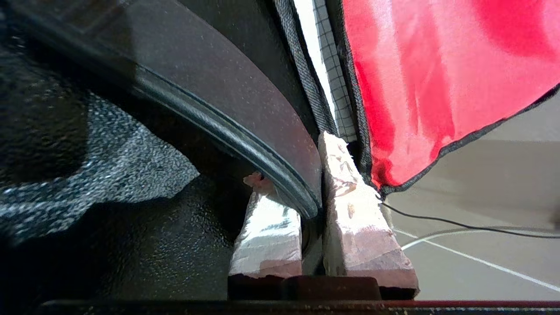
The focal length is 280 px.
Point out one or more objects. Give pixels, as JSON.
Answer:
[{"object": "case", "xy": [228, 88]}]

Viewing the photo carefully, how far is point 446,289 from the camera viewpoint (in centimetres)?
57.5

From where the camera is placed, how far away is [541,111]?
250 millimetres

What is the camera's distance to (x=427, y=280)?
604 millimetres
